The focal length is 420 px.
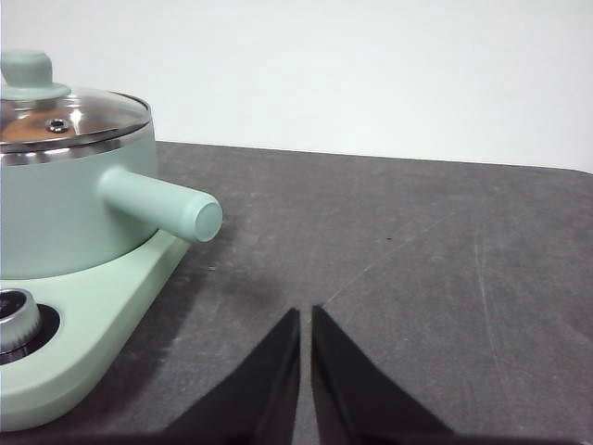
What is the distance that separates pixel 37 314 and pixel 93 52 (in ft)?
1.943

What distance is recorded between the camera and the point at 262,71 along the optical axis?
680mm

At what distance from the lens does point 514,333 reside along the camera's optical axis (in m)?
0.339

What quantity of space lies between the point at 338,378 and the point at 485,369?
0.264 meters

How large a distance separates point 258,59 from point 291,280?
42.8 centimetres

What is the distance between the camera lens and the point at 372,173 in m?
0.650

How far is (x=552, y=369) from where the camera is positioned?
306 mm

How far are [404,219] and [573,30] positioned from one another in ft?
1.320

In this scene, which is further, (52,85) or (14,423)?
(52,85)

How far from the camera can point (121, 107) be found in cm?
31.1

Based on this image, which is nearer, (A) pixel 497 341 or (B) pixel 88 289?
(B) pixel 88 289

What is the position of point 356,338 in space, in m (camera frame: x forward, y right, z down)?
(0.323, 0.040, 0.091)

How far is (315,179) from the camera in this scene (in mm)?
617

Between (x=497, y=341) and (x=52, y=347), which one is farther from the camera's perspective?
(x=497, y=341)

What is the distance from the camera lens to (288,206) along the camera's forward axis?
530mm

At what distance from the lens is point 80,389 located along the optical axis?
8.96 inches

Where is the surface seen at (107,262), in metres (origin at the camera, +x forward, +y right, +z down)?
(0.301, -0.141, 0.030)

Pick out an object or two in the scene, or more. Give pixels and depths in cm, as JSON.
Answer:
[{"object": "lid", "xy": [69, 117], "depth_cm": 27.5}, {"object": "handle", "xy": [163, 203], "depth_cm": 25.2}, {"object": "steamer", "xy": [56, 209], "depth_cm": 26.5}]
